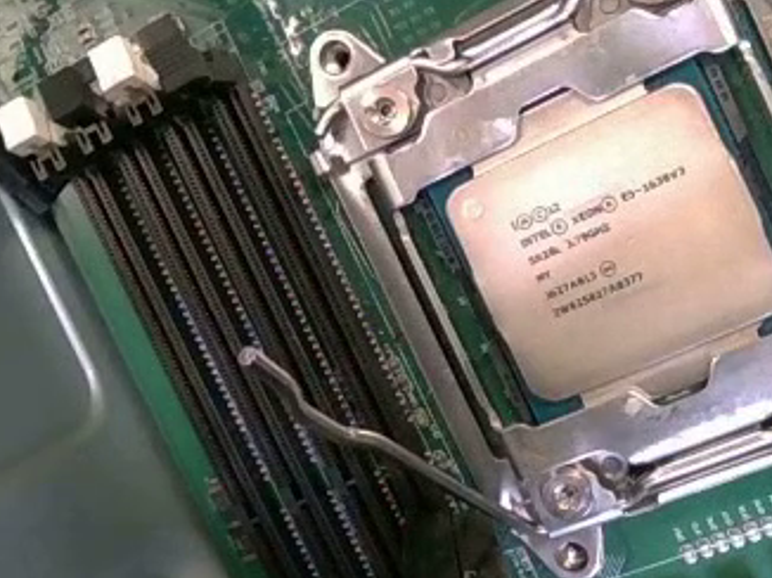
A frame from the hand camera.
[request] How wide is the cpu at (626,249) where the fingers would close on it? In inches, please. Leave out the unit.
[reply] 1.7
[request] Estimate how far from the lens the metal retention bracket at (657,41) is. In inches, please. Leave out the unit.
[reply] 5.4
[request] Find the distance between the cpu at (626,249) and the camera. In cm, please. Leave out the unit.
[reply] 14.3
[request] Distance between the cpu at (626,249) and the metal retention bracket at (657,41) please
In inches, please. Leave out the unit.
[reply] 1.2
